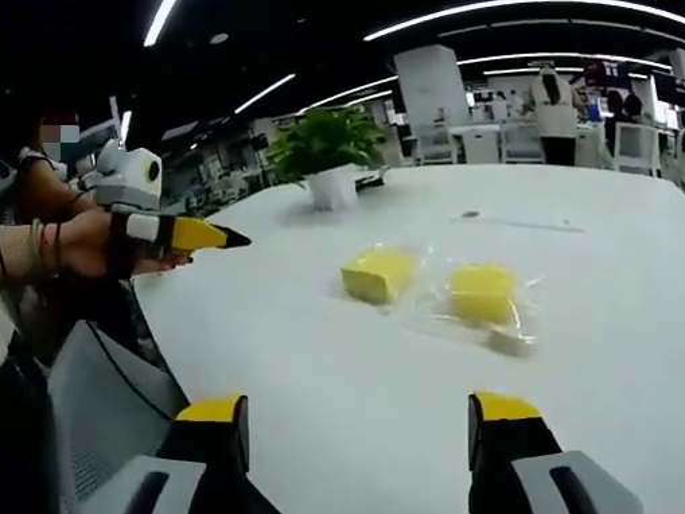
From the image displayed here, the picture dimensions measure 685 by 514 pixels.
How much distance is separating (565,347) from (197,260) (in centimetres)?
98.5

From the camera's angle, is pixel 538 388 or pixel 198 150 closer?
pixel 538 388

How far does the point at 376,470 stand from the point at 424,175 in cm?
103.3

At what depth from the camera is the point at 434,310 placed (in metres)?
0.335

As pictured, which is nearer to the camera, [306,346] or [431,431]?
[431,431]

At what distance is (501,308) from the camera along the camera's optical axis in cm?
26.8

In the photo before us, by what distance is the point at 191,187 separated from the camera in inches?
221.24

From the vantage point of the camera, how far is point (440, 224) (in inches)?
22.61

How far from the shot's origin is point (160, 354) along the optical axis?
1.352ft

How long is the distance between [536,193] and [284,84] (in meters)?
6.081

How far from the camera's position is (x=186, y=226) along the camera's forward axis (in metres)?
0.218

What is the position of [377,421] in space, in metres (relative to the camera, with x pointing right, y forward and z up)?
(0.029, 0.218, -0.144)

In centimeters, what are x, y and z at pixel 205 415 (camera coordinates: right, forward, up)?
(-5.0, 8.2, -5.5)

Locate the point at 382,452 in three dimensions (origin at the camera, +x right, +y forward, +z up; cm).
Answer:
(3.1, 18.8, -15.7)

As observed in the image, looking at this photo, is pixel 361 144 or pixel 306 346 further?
pixel 361 144

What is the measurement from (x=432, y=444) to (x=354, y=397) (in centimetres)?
9.3

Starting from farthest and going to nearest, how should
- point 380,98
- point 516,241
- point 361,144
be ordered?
point 380,98 > point 361,144 > point 516,241

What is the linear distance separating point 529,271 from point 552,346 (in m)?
0.150

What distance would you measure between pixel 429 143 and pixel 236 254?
10.383 ft

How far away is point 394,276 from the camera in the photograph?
1.231 ft

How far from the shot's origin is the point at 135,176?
8.93 inches

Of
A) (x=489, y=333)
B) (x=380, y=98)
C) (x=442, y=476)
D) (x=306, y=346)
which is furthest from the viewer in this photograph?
(x=380, y=98)

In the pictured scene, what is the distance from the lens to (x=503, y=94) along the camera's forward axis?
446.4cm
